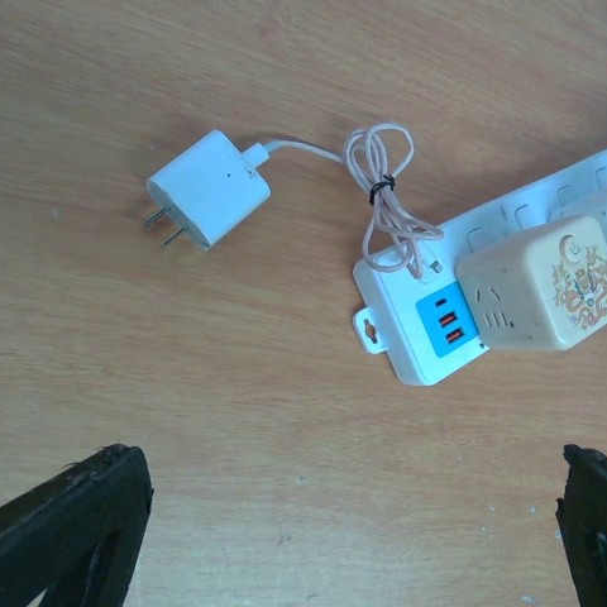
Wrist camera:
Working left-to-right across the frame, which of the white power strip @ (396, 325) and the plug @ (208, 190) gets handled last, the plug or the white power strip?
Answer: the white power strip
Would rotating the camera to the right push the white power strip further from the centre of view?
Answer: no
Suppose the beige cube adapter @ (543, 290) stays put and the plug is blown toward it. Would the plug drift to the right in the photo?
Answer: yes
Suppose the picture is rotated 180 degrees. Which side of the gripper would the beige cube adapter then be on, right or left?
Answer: left
